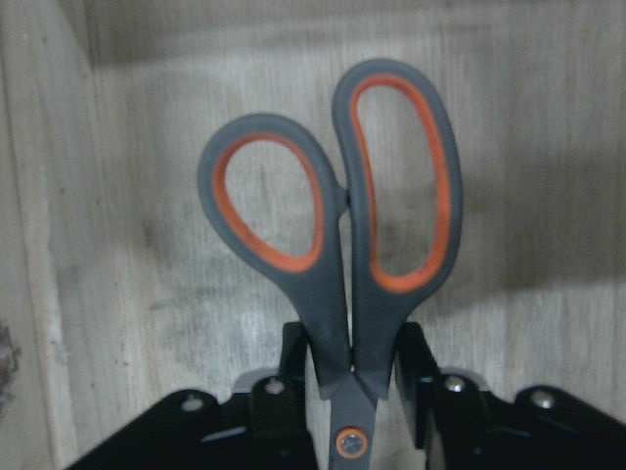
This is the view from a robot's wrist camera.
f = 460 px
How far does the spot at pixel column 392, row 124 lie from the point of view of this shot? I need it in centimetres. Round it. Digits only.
17

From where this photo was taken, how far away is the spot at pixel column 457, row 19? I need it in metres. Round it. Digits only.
0.17

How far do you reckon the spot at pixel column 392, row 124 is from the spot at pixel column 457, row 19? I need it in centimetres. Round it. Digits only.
4

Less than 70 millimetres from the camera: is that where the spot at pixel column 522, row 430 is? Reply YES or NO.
NO

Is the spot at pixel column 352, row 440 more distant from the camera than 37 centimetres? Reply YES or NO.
NO

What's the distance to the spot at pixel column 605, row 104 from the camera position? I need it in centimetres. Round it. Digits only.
17

